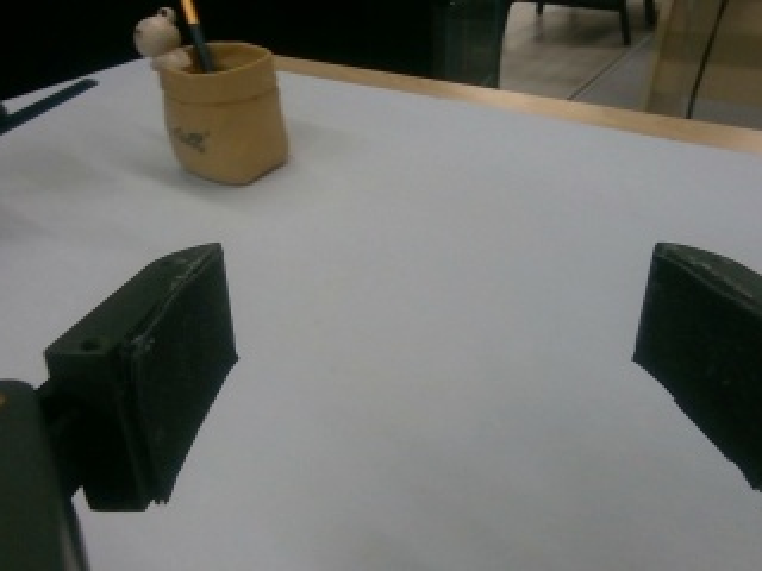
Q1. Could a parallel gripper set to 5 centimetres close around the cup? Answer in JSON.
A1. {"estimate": false}

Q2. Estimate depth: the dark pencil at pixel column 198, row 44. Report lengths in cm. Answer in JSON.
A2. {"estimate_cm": 35.2}

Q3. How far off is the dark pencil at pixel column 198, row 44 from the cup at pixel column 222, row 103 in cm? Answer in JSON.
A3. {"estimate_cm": 6.5}

